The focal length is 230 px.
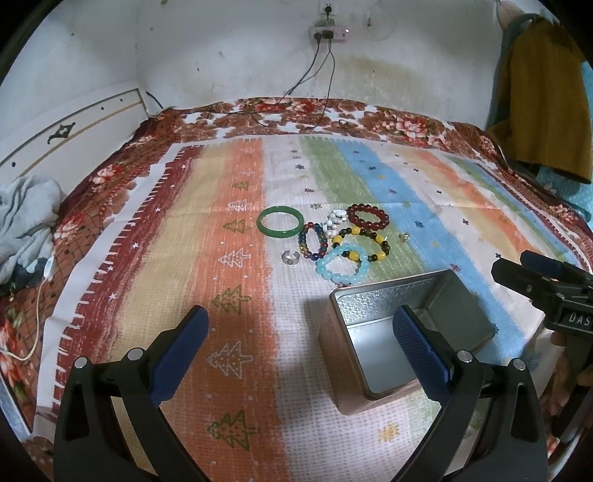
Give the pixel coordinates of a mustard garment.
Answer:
(545, 96)

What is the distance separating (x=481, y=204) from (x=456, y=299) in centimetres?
48.6

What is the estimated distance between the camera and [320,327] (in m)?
0.208

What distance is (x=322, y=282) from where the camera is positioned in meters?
0.273

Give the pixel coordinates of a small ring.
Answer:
(403,236)

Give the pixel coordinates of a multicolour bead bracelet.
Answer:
[307, 244]

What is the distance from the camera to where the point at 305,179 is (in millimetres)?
479

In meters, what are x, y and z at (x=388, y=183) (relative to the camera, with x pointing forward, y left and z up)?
(0.498, -0.209, 0.146)

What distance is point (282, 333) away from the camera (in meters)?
0.217

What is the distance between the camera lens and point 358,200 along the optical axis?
42.9 cm

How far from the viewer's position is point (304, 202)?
409 millimetres

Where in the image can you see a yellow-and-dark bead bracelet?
(372, 234)

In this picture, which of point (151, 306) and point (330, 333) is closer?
point (330, 333)

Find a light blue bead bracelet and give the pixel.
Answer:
(341,278)

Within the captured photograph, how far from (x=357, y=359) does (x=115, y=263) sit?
342 mm

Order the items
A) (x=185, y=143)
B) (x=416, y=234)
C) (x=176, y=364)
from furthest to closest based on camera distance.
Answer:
(x=185, y=143) → (x=416, y=234) → (x=176, y=364)

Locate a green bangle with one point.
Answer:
(278, 234)

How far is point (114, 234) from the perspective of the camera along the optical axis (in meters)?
0.303

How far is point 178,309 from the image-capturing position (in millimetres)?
222

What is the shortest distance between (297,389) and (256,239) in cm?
21.1

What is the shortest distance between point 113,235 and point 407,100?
4.551 ft

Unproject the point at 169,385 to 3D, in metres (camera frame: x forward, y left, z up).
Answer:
(0.060, 0.047, -0.050)

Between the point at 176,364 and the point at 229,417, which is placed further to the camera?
the point at 229,417
